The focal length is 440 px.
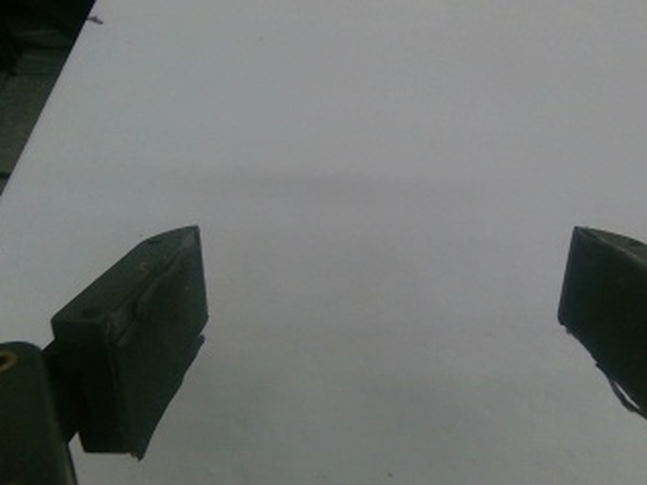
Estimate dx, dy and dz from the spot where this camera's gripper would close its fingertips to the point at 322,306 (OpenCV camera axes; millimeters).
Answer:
(-14, 18, 26)

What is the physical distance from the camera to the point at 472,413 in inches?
4.83

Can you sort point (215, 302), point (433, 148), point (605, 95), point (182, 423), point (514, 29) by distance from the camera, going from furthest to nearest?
point (514, 29)
point (605, 95)
point (433, 148)
point (215, 302)
point (182, 423)

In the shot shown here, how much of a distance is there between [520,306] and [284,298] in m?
0.079

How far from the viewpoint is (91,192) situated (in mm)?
155

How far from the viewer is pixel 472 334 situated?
137 millimetres

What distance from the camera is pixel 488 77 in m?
0.217

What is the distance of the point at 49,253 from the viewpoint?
0.139 metres

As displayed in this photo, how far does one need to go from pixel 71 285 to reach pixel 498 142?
6.80 inches

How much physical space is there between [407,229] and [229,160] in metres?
0.072

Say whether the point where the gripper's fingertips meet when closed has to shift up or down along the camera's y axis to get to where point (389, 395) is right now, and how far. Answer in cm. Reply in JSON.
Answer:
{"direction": "down", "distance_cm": 4.1}

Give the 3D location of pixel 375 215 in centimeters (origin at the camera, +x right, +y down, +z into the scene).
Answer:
(1.9, -1.0, 16.0)

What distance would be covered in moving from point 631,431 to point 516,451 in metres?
0.037

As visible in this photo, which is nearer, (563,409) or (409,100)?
(563,409)

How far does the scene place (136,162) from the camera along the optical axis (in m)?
0.165

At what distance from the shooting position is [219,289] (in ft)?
0.455

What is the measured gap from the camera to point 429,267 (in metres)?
0.150

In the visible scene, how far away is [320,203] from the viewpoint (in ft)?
0.530

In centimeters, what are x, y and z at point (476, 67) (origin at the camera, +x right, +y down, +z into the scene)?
(7.8, -8.9, 22.1)

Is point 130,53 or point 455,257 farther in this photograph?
point 130,53

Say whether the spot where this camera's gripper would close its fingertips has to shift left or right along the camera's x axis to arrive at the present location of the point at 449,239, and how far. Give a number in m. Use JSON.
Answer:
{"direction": "right", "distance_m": 0.032}

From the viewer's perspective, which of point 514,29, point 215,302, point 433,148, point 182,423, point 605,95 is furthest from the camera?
point 514,29

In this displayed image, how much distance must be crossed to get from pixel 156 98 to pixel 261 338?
0.384 ft

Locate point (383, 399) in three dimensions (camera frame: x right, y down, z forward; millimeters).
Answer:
(17, 44, 123)

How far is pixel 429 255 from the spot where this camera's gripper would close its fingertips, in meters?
0.048

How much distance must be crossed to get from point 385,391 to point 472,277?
51mm

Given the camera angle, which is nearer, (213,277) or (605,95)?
(213,277)
